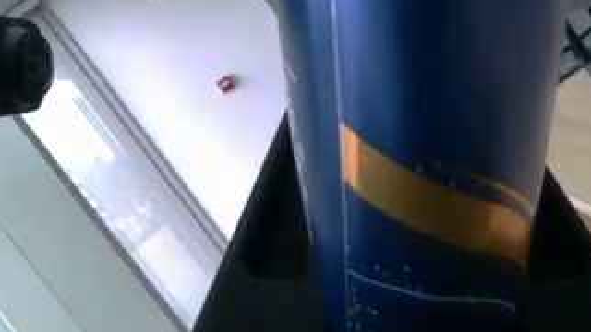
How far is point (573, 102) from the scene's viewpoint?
98.0 centimetres

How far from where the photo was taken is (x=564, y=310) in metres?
0.073

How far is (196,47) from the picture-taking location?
158.69 inches

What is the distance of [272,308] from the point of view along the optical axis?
0.076m

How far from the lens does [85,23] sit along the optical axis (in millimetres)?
4076

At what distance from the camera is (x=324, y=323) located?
0.075 metres

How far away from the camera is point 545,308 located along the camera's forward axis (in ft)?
0.242

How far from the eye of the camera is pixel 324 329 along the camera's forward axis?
7.4 centimetres
